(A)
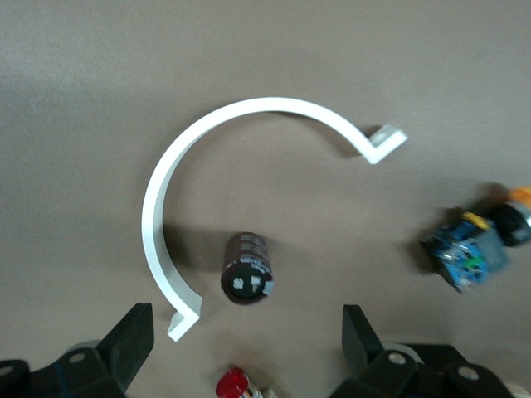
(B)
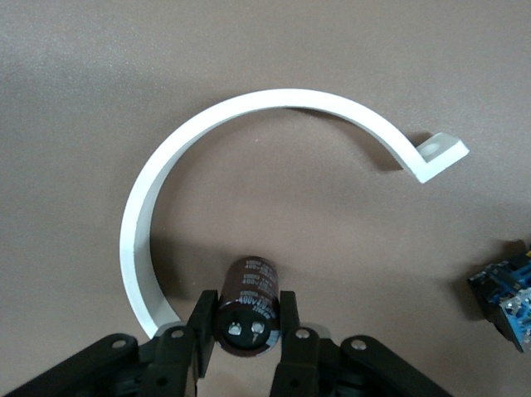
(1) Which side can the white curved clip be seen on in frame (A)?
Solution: right
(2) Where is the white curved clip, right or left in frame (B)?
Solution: left
